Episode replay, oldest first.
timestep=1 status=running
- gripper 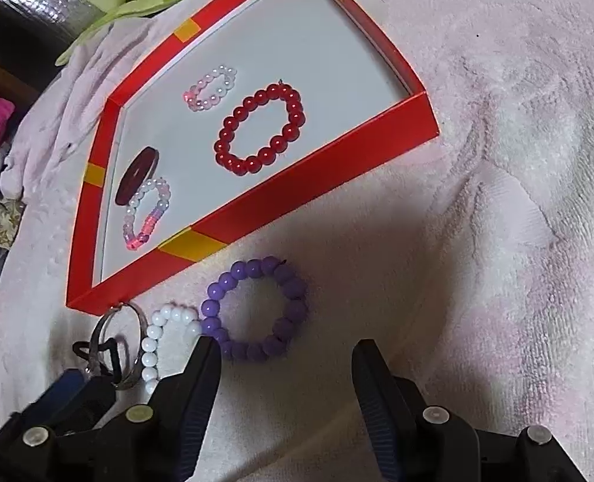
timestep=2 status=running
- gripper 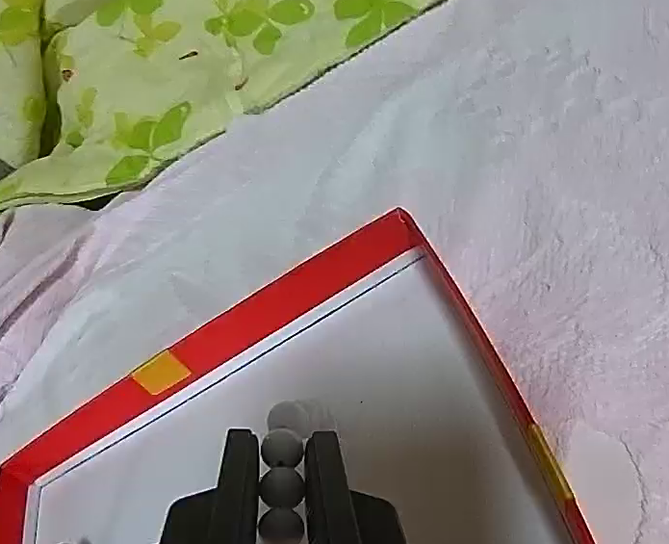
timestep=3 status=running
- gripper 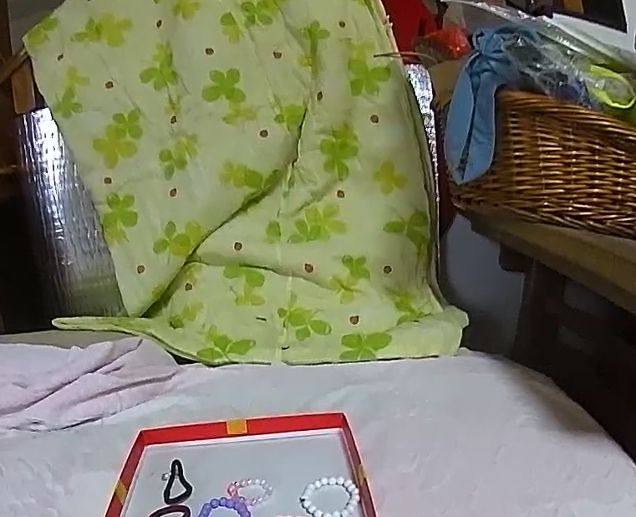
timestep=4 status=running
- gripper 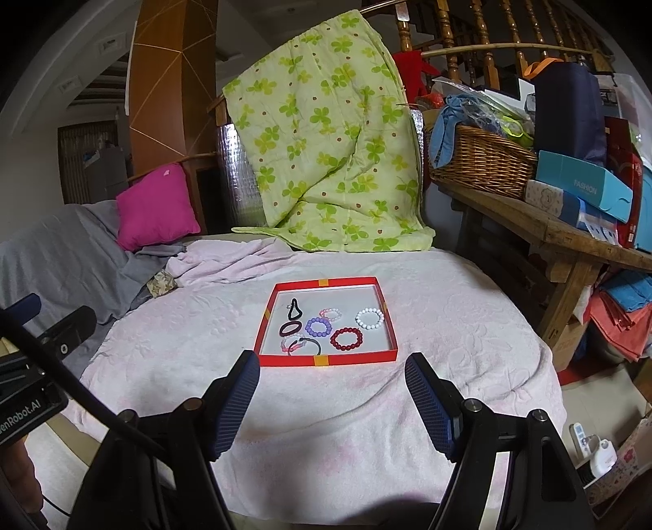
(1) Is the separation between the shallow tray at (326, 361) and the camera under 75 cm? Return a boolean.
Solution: true
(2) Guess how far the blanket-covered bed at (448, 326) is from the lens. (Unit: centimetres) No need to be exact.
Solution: The camera is 51 cm from the blanket-covered bed at (448, 326).
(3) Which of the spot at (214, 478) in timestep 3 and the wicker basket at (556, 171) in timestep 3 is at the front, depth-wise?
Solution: Going with the spot at (214, 478) in timestep 3.
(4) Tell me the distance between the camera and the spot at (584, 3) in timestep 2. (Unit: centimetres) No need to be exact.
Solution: About 33 cm from the camera.
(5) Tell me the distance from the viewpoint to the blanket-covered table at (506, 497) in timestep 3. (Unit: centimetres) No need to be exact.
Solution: Somewhere near 50 cm.
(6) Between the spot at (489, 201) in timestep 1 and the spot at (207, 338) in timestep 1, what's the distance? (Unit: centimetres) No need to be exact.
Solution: That's roughly 11 cm.
